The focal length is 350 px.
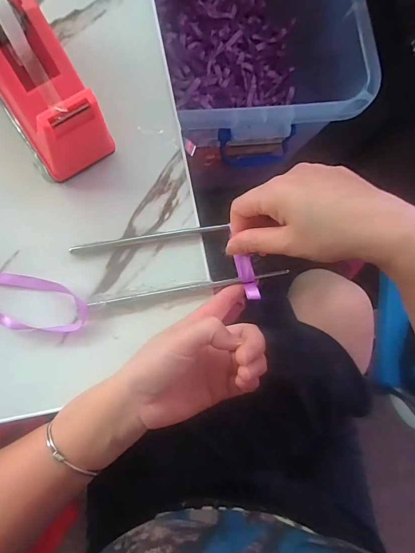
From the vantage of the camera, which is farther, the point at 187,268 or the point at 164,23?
the point at 164,23

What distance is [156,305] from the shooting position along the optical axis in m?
0.297

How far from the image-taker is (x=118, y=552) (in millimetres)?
205

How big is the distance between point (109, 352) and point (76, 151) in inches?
6.49

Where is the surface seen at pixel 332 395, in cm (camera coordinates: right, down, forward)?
(13.4, 13.7, 40.8)

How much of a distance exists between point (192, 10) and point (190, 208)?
1.667ft

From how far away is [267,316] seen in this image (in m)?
0.445

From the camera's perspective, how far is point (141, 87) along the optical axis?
0.335 metres

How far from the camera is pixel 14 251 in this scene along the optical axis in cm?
27.8

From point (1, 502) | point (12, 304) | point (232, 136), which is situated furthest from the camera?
point (232, 136)

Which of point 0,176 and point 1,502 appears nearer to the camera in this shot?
point 1,502

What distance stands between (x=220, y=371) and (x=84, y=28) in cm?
33.6

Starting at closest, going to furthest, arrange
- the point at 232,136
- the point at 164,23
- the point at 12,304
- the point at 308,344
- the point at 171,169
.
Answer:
1. the point at 12,304
2. the point at 171,169
3. the point at 308,344
4. the point at 232,136
5. the point at 164,23

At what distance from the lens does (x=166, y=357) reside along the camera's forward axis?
237 mm

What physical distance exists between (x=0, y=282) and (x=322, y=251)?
251mm

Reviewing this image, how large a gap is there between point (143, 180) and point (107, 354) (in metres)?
0.158

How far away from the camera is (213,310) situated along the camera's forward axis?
0.947 ft

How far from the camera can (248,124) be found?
491 millimetres

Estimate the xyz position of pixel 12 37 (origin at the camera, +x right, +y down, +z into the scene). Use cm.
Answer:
(-14.0, -16.7, 24.2)

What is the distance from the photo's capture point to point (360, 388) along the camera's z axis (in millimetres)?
422

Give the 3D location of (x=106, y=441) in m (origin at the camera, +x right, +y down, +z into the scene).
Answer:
(-0.076, 0.122, 0.240)

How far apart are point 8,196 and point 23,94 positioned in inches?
3.21

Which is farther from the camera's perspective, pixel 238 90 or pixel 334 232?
pixel 238 90
